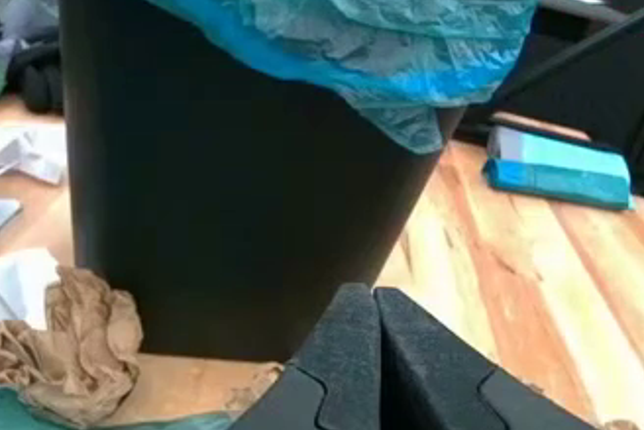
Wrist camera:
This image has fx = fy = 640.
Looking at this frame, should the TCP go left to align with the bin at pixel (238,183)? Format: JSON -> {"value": true}
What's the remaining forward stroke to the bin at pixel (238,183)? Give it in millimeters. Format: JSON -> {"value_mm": 113}
